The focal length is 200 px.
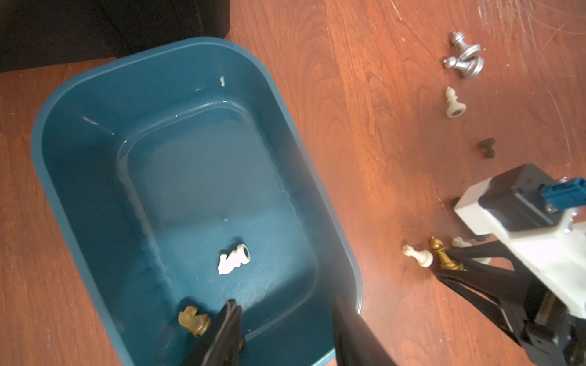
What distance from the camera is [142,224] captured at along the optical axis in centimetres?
18.9

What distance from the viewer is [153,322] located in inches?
6.13

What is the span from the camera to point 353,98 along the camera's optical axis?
0.816 ft

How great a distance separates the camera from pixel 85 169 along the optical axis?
0.510ft

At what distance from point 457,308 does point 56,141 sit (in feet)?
1.349

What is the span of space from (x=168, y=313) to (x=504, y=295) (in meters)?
0.279

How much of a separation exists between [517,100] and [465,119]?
9.5 centimetres

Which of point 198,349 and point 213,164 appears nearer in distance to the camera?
point 198,349

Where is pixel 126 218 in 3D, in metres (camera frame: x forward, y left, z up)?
(0.177, 0.141, -0.026)

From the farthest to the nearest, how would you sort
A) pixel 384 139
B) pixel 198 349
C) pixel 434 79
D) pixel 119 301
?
pixel 434 79 → pixel 384 139 → pixel 119 301 → pixel 198 349

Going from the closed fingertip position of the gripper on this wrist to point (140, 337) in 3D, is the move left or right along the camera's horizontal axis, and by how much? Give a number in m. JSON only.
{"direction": "left", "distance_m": 0.102}

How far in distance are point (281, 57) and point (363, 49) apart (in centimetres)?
10.7

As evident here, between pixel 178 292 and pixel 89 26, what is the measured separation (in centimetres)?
21.6

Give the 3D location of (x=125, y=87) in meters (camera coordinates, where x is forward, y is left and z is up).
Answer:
(0.157, 0.125, 0.071)

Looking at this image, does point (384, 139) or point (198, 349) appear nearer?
point (198, 349)

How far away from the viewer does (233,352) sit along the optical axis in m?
0.079

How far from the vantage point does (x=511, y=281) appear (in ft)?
0.551

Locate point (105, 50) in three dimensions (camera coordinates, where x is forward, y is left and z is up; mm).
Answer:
(184, 166, 115)

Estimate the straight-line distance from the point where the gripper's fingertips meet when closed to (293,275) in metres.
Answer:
0.120

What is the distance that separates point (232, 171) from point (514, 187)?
222 mm

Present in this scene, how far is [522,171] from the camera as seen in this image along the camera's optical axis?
0.465 ft

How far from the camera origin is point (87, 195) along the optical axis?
149 mm

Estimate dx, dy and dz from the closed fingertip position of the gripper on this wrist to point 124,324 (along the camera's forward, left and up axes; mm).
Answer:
(37, 107, -33)

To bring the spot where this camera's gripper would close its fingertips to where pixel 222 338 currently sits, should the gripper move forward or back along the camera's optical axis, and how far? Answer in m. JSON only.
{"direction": "back", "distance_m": 0.030}

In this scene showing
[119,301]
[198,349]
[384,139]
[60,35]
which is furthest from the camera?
[384,139]

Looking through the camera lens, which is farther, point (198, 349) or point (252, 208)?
point (252, 208)

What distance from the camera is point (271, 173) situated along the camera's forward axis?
0.216m
